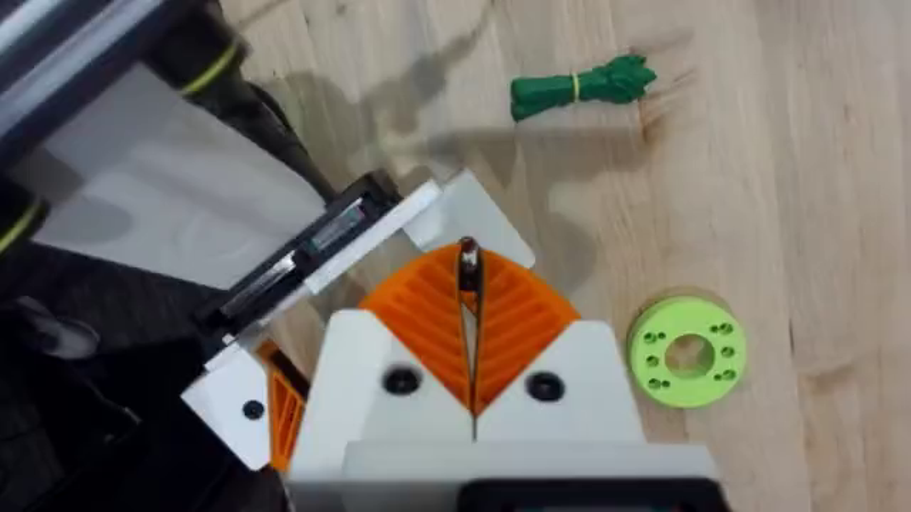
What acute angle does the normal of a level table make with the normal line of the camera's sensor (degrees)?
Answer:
13
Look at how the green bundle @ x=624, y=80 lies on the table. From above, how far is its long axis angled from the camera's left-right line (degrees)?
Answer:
9
